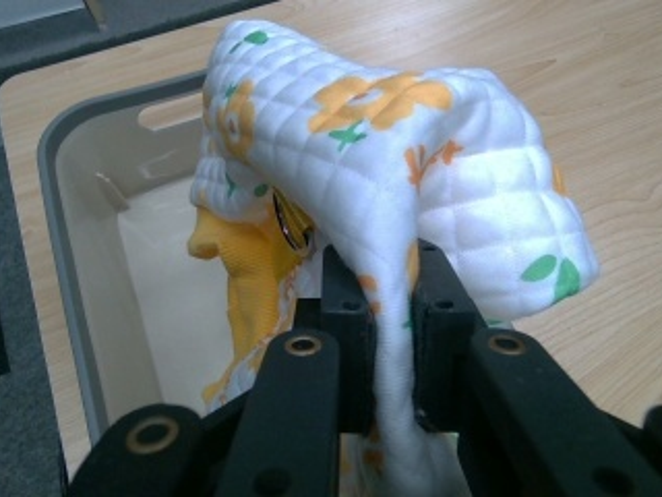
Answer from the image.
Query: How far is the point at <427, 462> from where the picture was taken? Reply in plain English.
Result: From where the picture was taken, the point at <427, 462> is about 0.085 m away.
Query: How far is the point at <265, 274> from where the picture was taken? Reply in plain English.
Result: From where the picture was taken, the point at <265, 274> is about 0.186 m away.
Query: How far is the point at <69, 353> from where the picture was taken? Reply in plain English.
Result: From where the picture was taken, the point at <69, 353> is about 0.292 m away.
